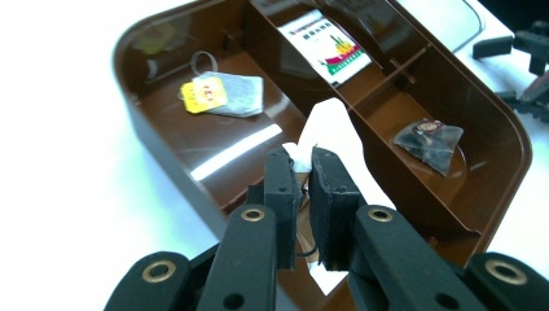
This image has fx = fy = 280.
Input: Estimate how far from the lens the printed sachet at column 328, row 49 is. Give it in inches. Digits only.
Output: 11.1
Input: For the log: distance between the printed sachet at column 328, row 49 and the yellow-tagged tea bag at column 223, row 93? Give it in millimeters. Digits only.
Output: 124
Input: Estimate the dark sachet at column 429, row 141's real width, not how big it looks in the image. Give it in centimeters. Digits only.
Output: 4.8
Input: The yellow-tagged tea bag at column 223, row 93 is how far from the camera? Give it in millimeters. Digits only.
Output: 229
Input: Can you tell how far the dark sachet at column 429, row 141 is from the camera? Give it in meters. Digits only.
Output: 0.252
